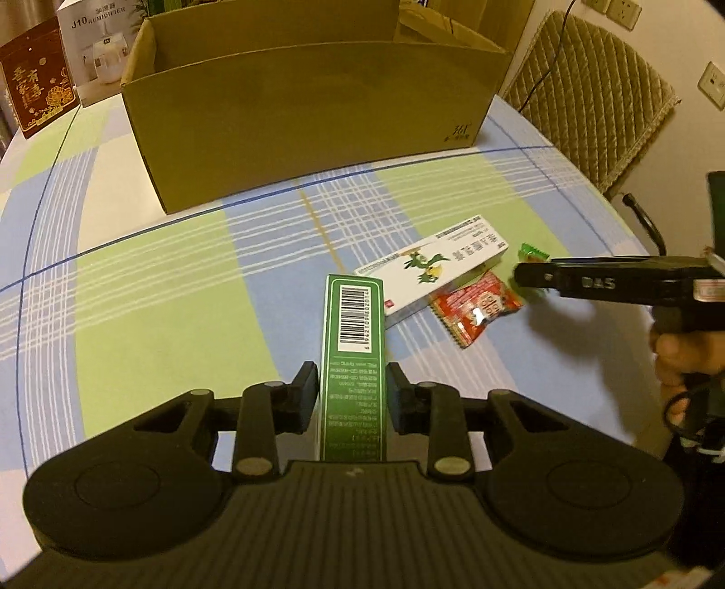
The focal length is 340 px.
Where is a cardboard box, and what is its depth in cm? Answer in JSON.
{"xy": [293, 89], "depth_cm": 21.1}
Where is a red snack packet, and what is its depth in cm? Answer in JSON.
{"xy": [466, 309], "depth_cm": 23.5}
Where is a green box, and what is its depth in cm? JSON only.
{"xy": [353, 412], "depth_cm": 13.3}
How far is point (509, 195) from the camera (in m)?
0.33
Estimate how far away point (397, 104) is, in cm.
26.5
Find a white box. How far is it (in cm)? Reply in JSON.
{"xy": [421, 271], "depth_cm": 22.8}
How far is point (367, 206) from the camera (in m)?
0.29
